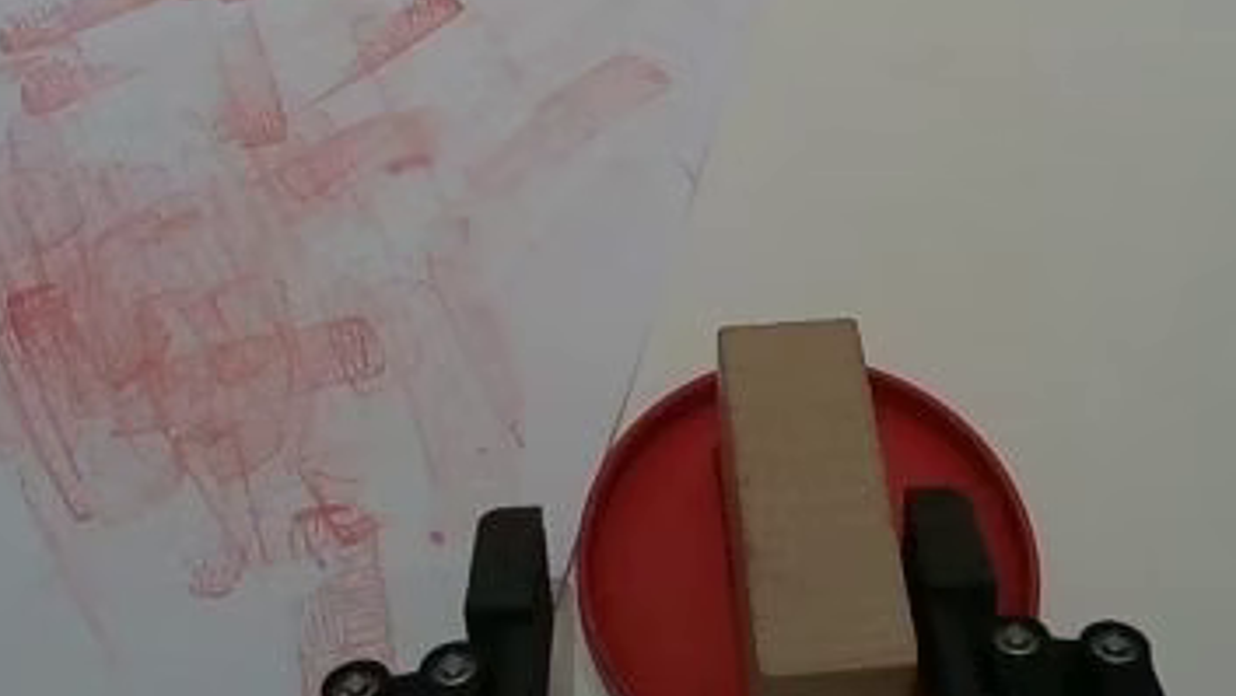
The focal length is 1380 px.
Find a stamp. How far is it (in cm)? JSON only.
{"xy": [810, 529], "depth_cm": 16.5}
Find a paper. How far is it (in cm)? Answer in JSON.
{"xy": [99, 162], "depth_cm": 24.6}
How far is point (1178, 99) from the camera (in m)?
0.249
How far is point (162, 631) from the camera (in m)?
0.200
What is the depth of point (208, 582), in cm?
20.4
